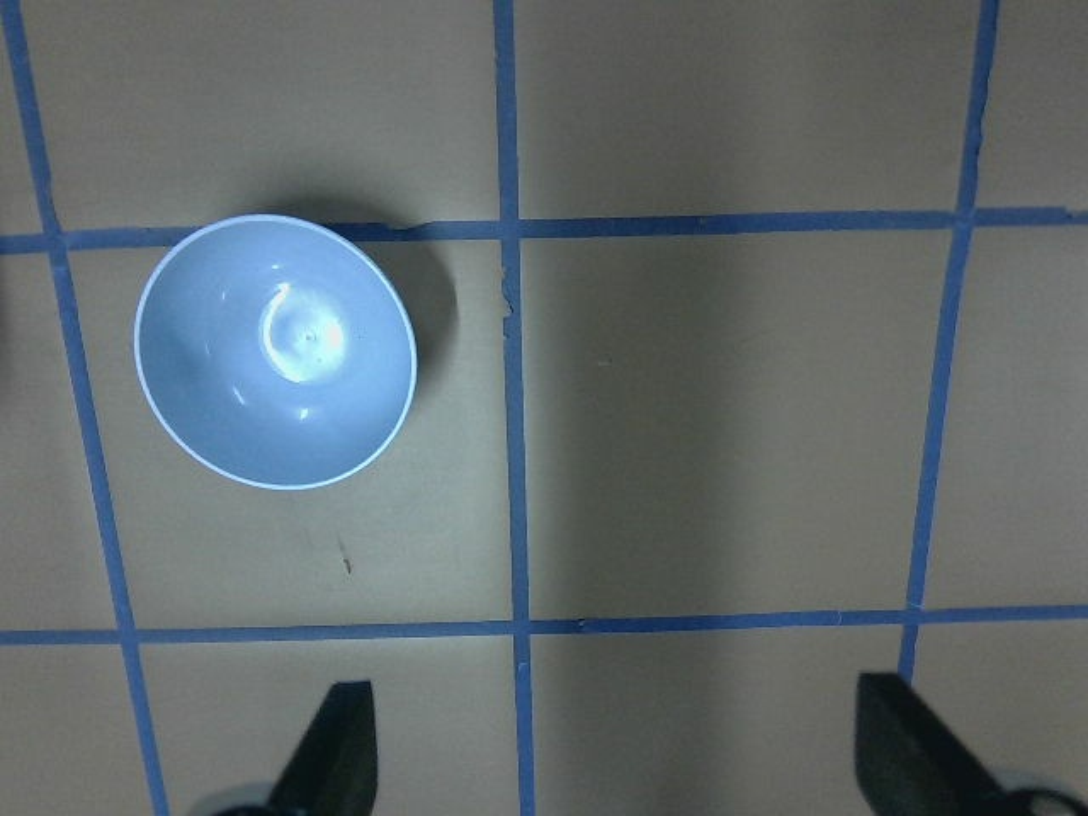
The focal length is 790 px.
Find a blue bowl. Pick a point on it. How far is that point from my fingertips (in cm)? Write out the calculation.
Where the fingertips would meet: pixel (609, 693), depth ~ 16.0 cm
Blue bowl: pixel (274, 339), depth ~ 43.1 cm
Ahead = object depth - fingertip depth = 43.1 - 16.0 = 27.1 cm
Right of the fingertips ~ -16.2 cm
Down from the fingertips ~ -9.7 cm
Straight-line distance = sqrt(ahead**2 + right**2 + down**2) = sqrt(27.1**2 + (-16.2)**2 + (-9.7)**2) = 33.0 cm
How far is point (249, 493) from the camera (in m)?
0.462
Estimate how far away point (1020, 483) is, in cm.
46.2
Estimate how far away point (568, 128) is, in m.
0.404
